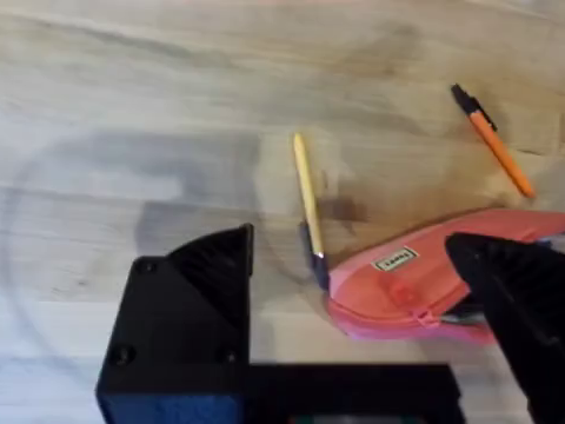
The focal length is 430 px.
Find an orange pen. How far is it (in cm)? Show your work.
Position in the image: (482, 121)
Edges: (455, 85), (534, 195)
Span in pixels = √((534 − 455)² + (195 − 85)²) = 135 px
Physical span ≈ 14.1 cm
Depth = focal length × physical span / span in pixels = 430 × 14.1 / 135 = 44.9 cm
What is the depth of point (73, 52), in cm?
37.9
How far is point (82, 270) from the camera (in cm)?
37.1
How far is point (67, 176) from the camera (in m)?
0.372
